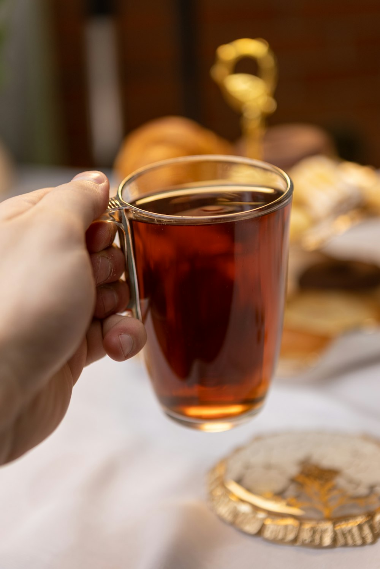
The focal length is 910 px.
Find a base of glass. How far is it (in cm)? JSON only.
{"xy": [212, 422], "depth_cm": 44.0}
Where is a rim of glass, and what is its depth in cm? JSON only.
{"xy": [204, 219], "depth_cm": 39.2}
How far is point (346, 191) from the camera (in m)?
0.68
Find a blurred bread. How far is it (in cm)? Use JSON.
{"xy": [166, 144], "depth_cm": 76.6}
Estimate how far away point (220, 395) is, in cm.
43.2
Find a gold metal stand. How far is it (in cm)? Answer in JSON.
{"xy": [248, 87], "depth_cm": 72.8}
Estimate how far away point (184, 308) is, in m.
0.41
